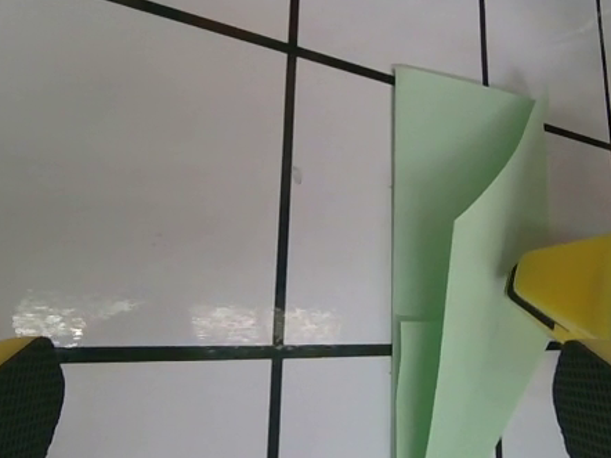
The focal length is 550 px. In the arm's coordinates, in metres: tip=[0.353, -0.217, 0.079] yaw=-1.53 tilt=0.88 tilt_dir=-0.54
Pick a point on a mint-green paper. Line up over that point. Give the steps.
Mint-green paper: pixel (470, 209)
Going straight down, the gripper lands at: (167, 339)
Gap right in the image ≈ 0.124 m
Gap up in the image ≈ 0.046 m
Image right, in the arm's axes = (cos(yaw), sin(yaw)) = (cos(-1.53), sin(-1.53)) = (0.041, -0.999)
Image up, in the arm's axes = (-sin(yaw), cos(yaw)) = (0.999, 0.041)
Move = gap right × image right + gap up × image up = 0.124 × (0.041, -0.999) + 0.046 × (0.999, 0.041) = (0.051, -0.122) m
New position = tip + move = (0.353, -0.217) + (0.051, -0.122) = (0.404, -0.339) m
Length of the move = √(0.051² + (-0.122)²) = 0.132 m
Lined up to begin with (within 0.02 m)? 0.132 ≥ 0.02, so no
